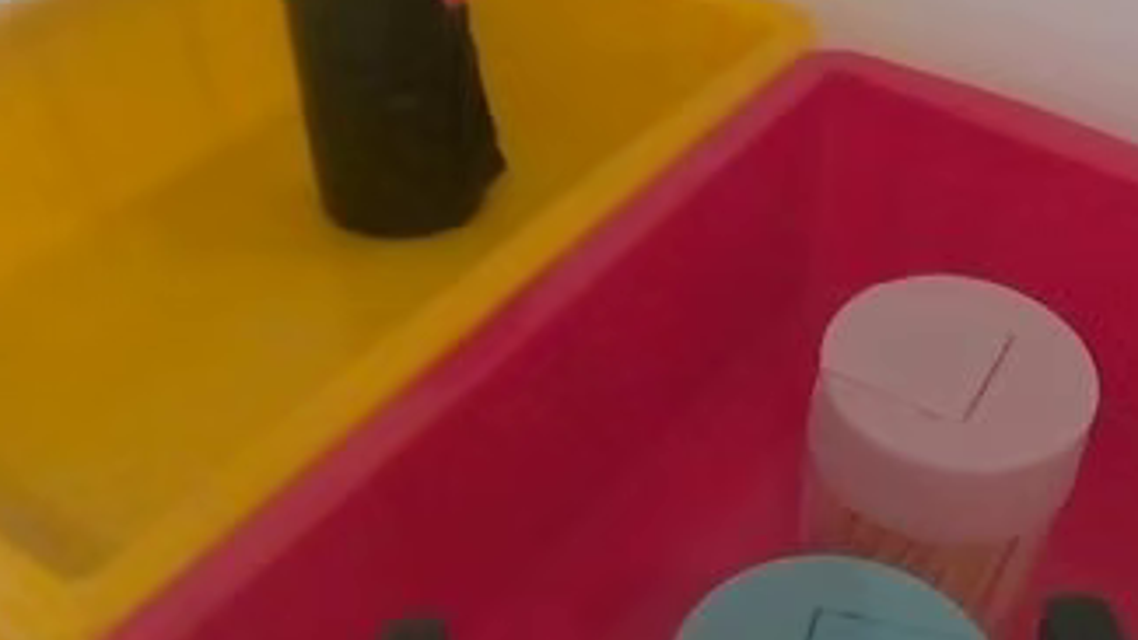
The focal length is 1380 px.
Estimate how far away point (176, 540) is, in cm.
22.8
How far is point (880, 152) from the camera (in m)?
0.34
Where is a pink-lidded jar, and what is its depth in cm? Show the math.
Location: (950, 414)
Edge pixels: (819, 379), (1068, 491)
Apparent size = sqrt((1068 - 819)**2 + (491 - 379)**2) = 273 px
True size ~ 4.7 cm
Depth = focal length * true size / apparent size = 1380 * 4.7 / 273 = 23.8 cm
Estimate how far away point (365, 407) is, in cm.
25.1
